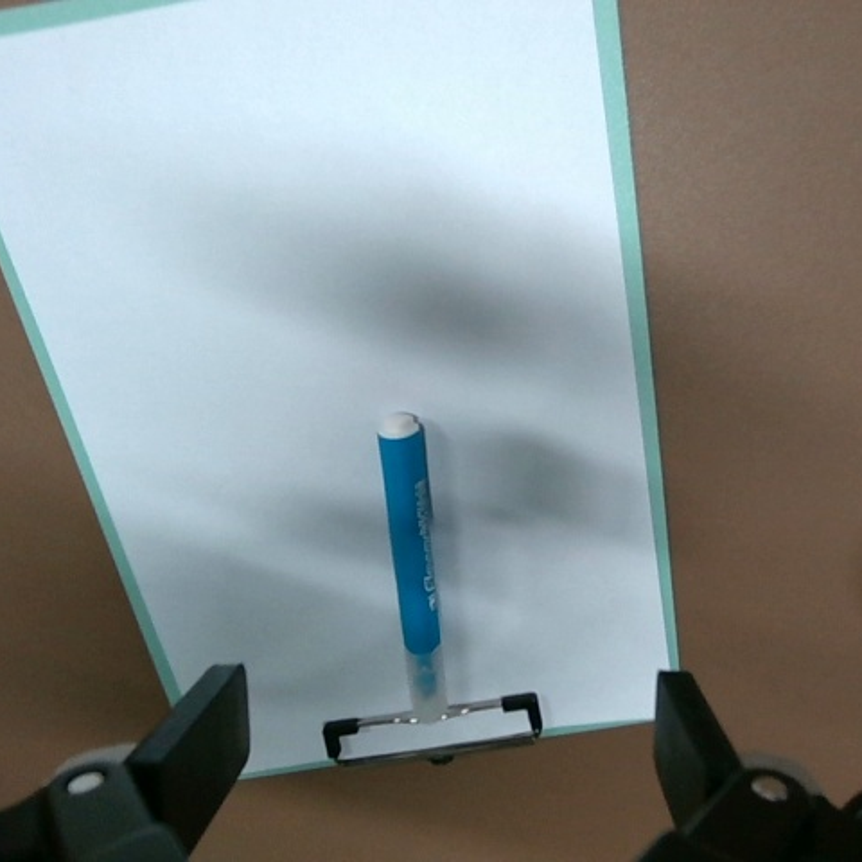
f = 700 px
Input: I need to center on the marker. Shift left or right?
(A) left
(B) right
Output: A
Input: Shift the hand to face the clipboard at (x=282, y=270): how much over and up or down?
(A) right by 6.6 cm and down by 10.7 cm
(B) left by 6.6 cm and down by 10.7 cm
(C) right by 6.6 cm and up by 10.7 cm
(D) left by 6.6 cm and up by 10.7 cm
Output: D
Input: Would the clipboard remain out ahead of the end effector after it moves 5 cm forward?
(A) Yes
(B) No
Output: A
Input: Measured only along the gripper's pointing direction, how far away from the fingertips is the marker?
(A) 6.4 cm
(B) 10.5 cm
(C) 2.4 cm
(D) 3.9 cm
Output: B
